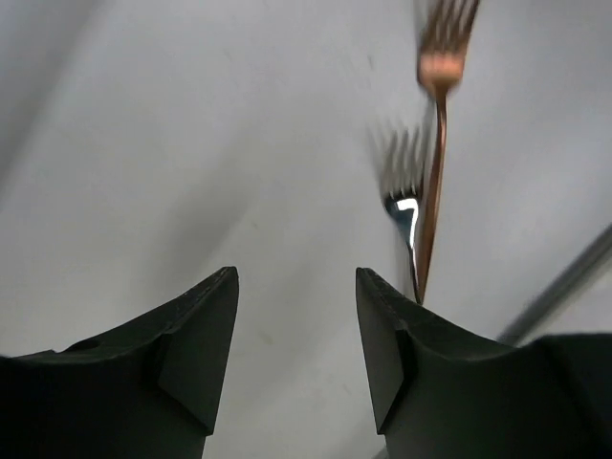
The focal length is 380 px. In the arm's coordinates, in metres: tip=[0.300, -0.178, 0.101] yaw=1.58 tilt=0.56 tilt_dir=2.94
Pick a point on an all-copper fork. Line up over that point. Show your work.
All-copper fork: pixel (447, 32)
Going straight down, the gripper lands at: (281, 213)
Gap right in the image ≈ 0.095 m
Gap up in the image ≈ 0.101 m
Image right, in the arm's axes = (cos(yaw), sin(yaw)) = (cos(1.58), sin(1.58)) = (-0.009, 1.000)
Image up, in the arm's axes = (-sin(yaw), cos(yaw)) = (-1.000, -0.009)
Move = gap right × image right + gap up × image up = 0.095 × (-0.009, 1.000) + 0.101 × (-1.000, -0.009) = (-0.102, 0.094) m
New position = tip + move = (0.300, -0.178) + (-0.102, 0.094) = (0.198, -0.084) m
Length of the move = √((-0.102)² + 0.094²) = 0.139 m
Lined up before the move (within 0.02 m)? 0.139 ≥ 0.02, so no
